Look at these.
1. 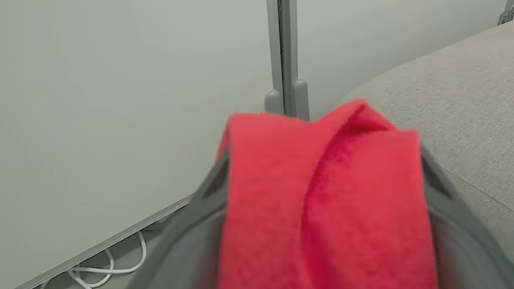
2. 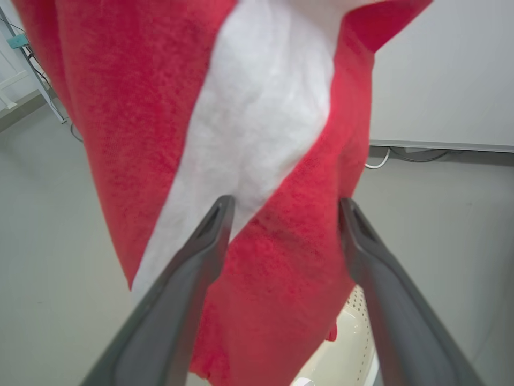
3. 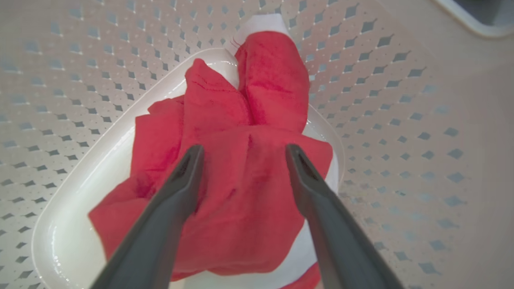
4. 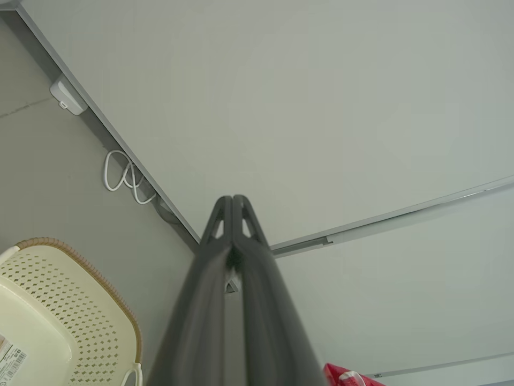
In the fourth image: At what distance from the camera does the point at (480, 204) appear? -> 813 mm
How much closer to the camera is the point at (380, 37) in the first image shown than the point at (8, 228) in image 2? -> 144 mm
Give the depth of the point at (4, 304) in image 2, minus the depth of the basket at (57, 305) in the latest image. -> 365 mm
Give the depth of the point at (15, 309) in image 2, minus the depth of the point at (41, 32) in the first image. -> 226 mm
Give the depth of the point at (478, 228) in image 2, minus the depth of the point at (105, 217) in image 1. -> -237 mm
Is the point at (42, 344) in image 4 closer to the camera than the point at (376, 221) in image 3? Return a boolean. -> false
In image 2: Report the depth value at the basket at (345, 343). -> 441 mm
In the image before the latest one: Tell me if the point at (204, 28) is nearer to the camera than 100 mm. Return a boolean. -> false
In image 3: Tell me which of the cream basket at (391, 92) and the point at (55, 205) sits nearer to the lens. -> the cream basket at (391, 92)
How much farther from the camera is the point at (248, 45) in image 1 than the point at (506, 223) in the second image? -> 246 mm
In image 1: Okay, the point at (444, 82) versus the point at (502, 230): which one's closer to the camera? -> the point at (502, 230)
